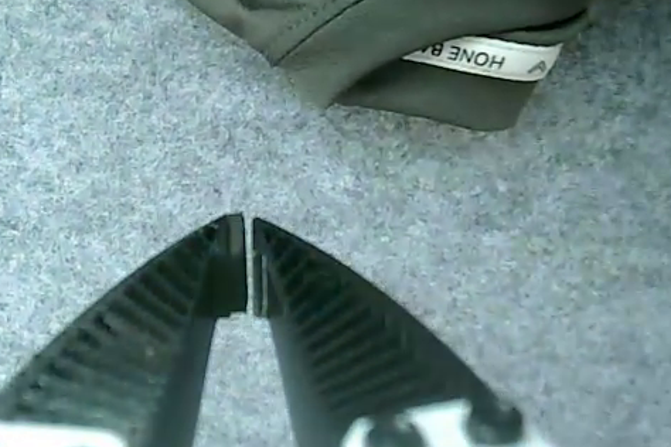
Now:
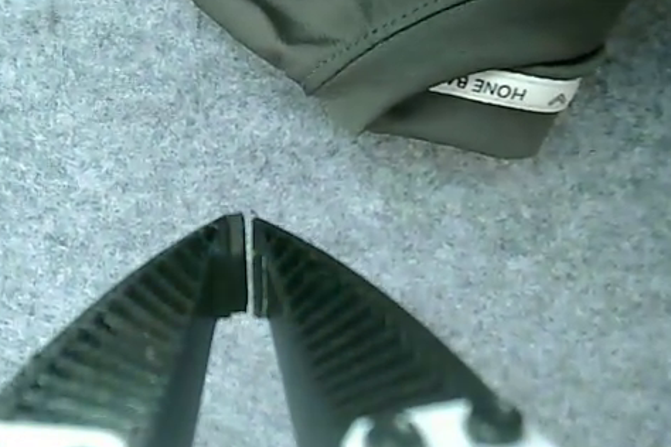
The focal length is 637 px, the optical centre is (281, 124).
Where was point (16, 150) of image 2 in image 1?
out of view
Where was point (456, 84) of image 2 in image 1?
[430, 51]
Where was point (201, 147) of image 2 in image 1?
[160, 123]
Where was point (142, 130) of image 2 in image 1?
[95, 105]
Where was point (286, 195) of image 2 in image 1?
[251, 173]
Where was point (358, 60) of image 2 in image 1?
[326, 26]
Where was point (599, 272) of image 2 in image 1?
[576, 245]
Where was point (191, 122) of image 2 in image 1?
[148, 95]
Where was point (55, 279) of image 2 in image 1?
[8, 265]
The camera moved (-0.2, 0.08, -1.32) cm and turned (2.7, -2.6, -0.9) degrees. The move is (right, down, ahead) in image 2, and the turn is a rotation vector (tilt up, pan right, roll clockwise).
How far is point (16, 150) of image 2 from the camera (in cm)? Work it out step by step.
Match in image 1: out of view, so can't triangulate
Estimated depth ≈ 23.0 cm
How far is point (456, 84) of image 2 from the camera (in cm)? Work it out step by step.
Match in image 1: (430, 51)
Lens distortion: small
Corrected for the turn = (430, 51) rotated by (-2.7, 2.6, 0.9) degrees = (461, 83)
Disparity in x = 461 - 456 = 5 px, too small to triangulate
Estimated depth ≈ 17.1 cm
